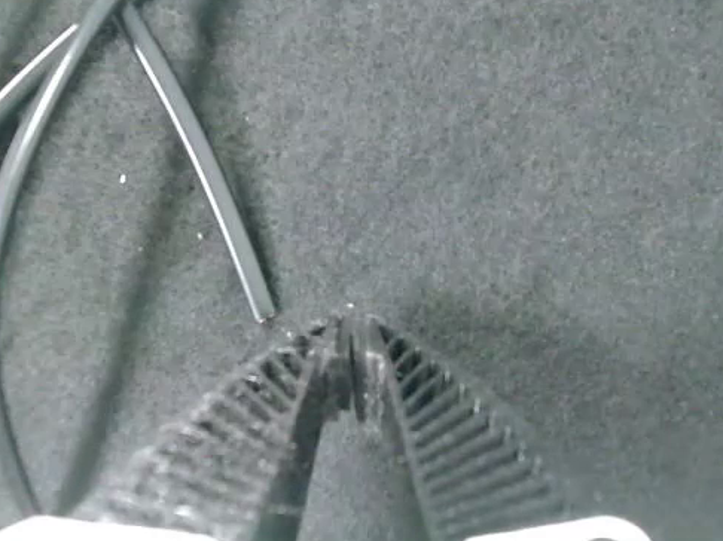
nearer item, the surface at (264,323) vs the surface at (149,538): the surface at (149,538)
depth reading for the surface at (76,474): 6 inches
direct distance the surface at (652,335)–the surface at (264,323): 3 inches
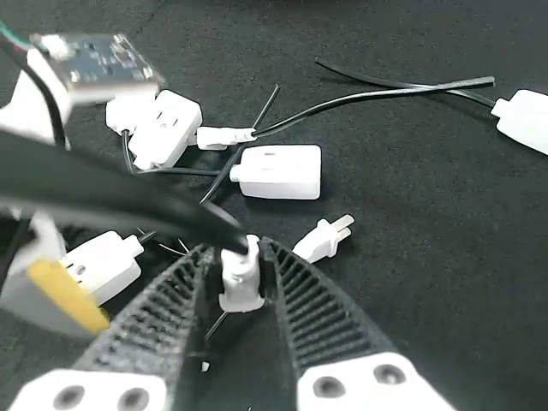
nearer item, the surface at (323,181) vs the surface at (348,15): the surface at (323,181)
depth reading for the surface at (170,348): 3 inches
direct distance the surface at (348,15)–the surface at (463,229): 8 inches
